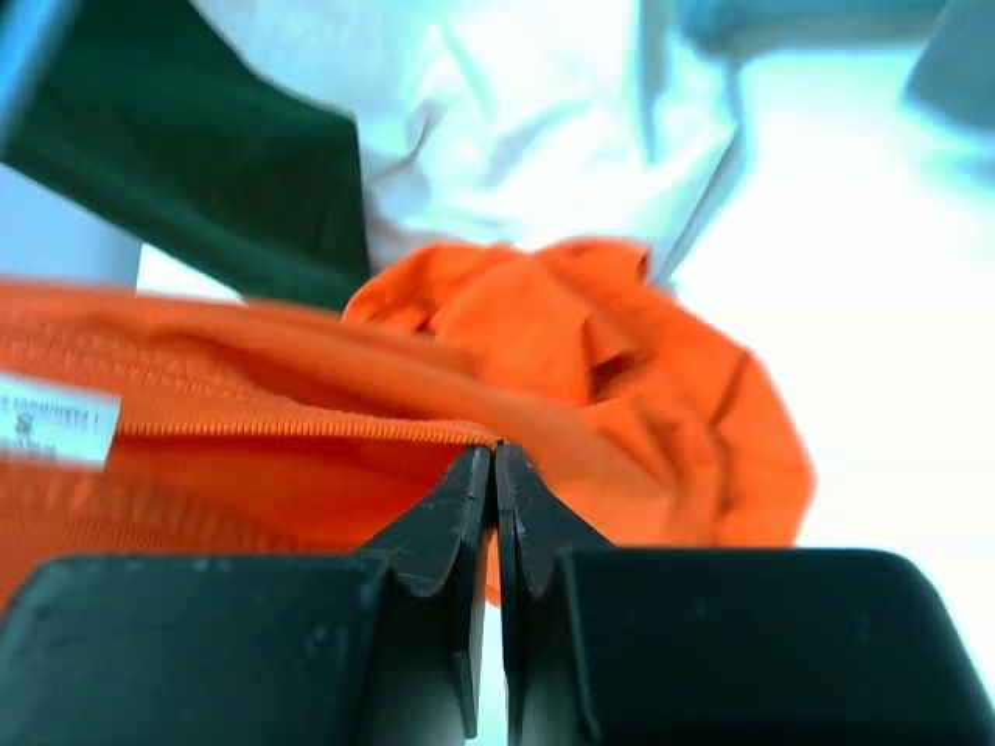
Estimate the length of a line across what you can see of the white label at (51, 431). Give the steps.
Physical size ≈ 1.7 cm
Edges: (46, 457), (61, 385)
Apparent size = √((61 - 46)² + (457 - 385)²) = 74 px
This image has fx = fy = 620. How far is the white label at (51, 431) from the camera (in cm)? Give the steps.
Distance from the camera = focal length × physical size / apparent size = 620 × 1.7 / 74 = 14.2 cm
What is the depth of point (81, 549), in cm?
14.6
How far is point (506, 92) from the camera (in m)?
0.324
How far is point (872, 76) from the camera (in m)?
0.268
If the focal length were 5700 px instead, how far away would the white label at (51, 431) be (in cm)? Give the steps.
Distance from the camera = focal length × physical size / apparent size = 5700 × 1.7 / 74 = 130.9 cm
